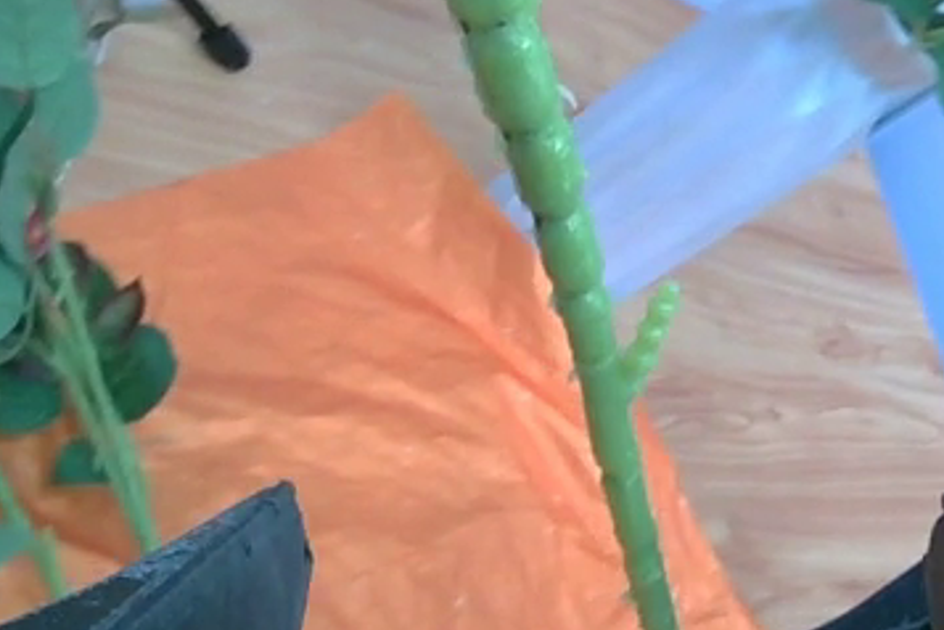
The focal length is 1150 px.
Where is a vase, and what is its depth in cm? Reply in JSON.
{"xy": [797, 64], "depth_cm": 43.5}
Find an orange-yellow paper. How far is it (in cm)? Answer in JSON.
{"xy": [345, 284], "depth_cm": 48.8}
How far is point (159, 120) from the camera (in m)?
0.46
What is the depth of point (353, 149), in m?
0.52
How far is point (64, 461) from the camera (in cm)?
35.4
